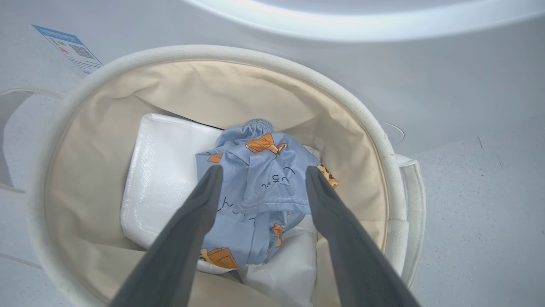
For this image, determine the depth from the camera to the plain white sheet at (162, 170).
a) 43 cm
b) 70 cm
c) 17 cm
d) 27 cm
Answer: d
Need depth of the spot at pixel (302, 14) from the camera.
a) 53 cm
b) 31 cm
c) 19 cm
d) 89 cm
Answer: c
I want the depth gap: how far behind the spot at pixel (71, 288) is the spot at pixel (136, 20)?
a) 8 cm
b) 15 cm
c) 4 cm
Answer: a
